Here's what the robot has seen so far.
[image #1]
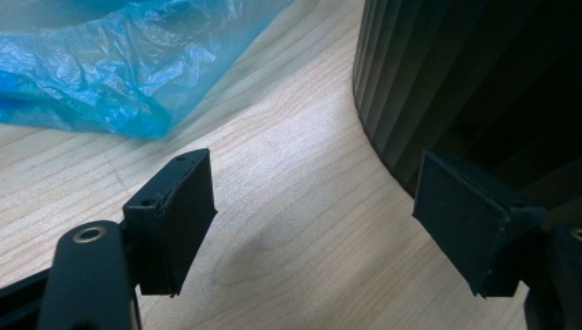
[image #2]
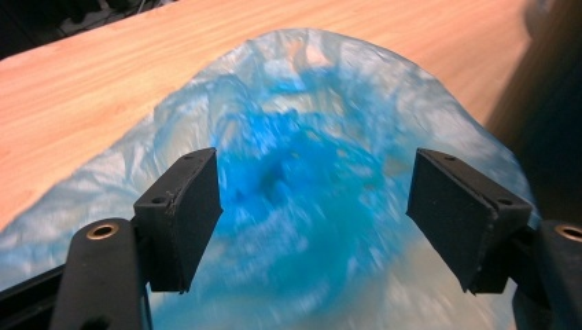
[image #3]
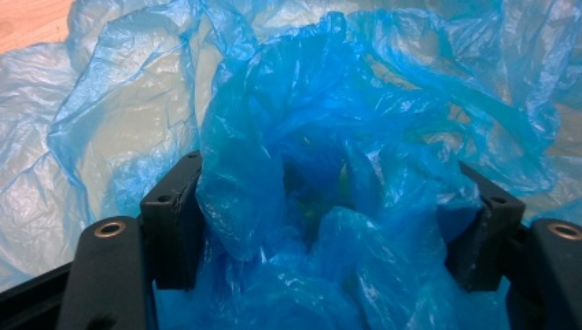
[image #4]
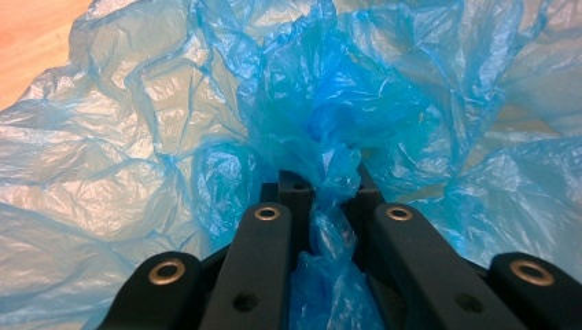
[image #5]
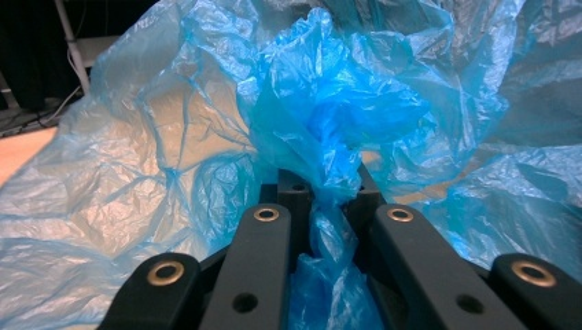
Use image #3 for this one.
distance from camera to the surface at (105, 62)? 13.7 cm
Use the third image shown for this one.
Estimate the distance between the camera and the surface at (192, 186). 8.0 cm
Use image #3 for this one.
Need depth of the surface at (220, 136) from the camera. 7.8 cm
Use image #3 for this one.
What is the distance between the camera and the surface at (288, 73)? 8.7 cm
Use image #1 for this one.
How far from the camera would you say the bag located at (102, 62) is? 12.6 cm
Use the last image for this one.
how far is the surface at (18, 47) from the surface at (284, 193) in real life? 213.1 cm
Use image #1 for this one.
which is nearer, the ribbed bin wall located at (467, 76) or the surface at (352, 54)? the ribbed bin wall located at (467, 76)
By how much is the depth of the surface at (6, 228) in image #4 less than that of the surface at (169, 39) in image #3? 4.2 cm
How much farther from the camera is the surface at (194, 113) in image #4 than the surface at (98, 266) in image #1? 8.1 cm
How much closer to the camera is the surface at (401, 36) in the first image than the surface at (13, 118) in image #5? 151.8 cm
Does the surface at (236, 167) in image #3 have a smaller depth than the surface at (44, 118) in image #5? yep
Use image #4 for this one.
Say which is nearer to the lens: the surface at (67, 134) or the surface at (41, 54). the surface at (67, 134)
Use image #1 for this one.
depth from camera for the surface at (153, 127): 13.6 cm
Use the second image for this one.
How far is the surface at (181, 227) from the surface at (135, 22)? 42.8 cm
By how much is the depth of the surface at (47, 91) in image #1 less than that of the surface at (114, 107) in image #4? 3.0 cm
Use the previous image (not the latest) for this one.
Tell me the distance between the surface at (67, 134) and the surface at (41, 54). 6.3 cm
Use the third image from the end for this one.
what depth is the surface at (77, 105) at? 12.4 cm
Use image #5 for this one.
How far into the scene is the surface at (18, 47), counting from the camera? 154.5 cm
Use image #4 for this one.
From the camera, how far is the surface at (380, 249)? 7.3 cm
